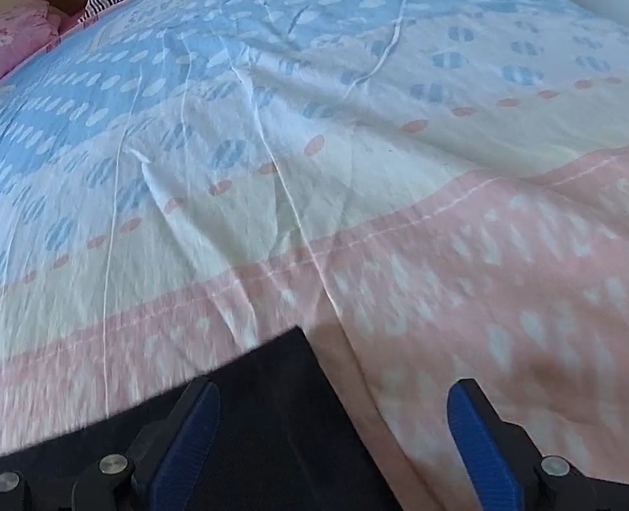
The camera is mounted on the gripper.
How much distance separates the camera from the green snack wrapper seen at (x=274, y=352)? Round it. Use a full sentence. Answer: I don't see the green snack wrapper anywhere in the frame.
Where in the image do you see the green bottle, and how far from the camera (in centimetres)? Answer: I can't spot any green bottle.
hey which is further back, the surface at (x=371, y=12) or the surface at (x=285, y=122)
Use a full sentence. Answer: When the surface at (x=371, y=12) and the surface at (x=285, y=122) are compared by camera distance, the farther is the surface at (x=371, y=12).
Find the bed. Give the pixel, then the depth in centimetres. Answer: (x=619, y=326), 11 centimeters
